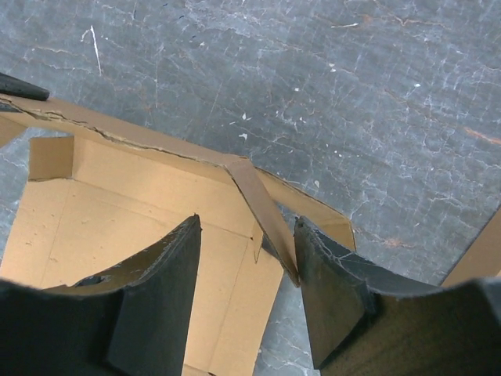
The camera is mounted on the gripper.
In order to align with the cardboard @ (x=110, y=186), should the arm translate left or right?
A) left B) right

A) left

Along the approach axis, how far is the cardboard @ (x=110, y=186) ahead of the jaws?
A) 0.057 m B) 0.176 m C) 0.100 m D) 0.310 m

B) 0.176 m

